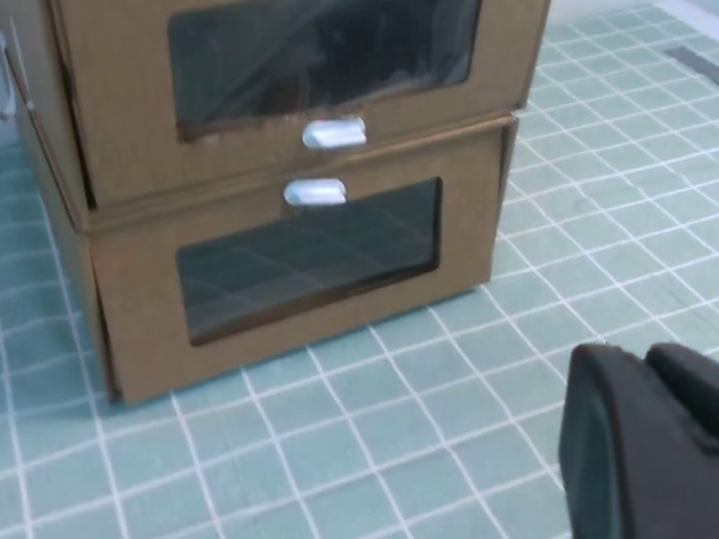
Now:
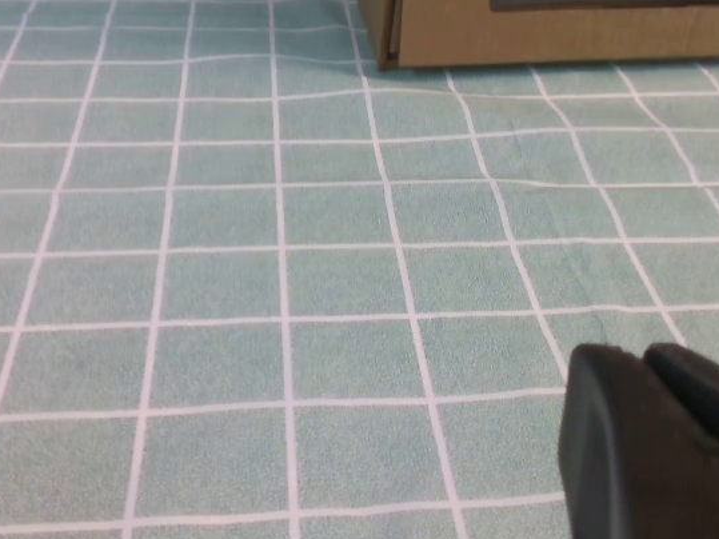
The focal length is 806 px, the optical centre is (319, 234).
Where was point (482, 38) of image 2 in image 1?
[191, 364]
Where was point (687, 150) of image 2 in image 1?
[364, 433]
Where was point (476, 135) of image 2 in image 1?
[201, 465]
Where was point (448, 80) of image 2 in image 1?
[173, 400]
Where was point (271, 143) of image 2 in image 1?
[23, 527]
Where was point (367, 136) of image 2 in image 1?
[108, 492]
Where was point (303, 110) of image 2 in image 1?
[47, 476]
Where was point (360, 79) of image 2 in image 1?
[95, 423]
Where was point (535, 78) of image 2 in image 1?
[244, 377]
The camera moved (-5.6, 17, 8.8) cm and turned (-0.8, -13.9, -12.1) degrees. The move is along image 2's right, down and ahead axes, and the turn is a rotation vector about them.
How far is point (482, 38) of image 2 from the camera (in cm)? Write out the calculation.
In image 1: (191, 364)
Lens distortion: small
Corrected for the turn = (191, 364) rotated by (0.8, 13.9, 12.1) degrees = (364, 342)
Parallax in y = 342 - 38 = 304 px
Pixels from centre = 342 - 234 = 108 px
Depth = (focal length · move down - pixels from centre · move ahead) / parallax = (806 · 17 - 108 · 8.8) / 304 = (13702 - 950.4) / 304 = 12751.6 / 304 = 41.9 cm
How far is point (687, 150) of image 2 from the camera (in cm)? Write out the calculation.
In image 1: (364, 433)
Lens distortion: small
Corrected for the turn = (364, 433) rotated by (0.8, 13.9, 12.1) degrees = (521, 455)
Parallax in y = 455 - 150 = 305 px
Pixels from centre = 455 - 234 = 221 px
Depth = (focal length · move down - pixels from centre · move ahead) / parallax = (806 · 17 - 221 · 8.8) / 305 = (13702 - 1944.8) / 305 = 11757.2 / 305 = 38.5 cm
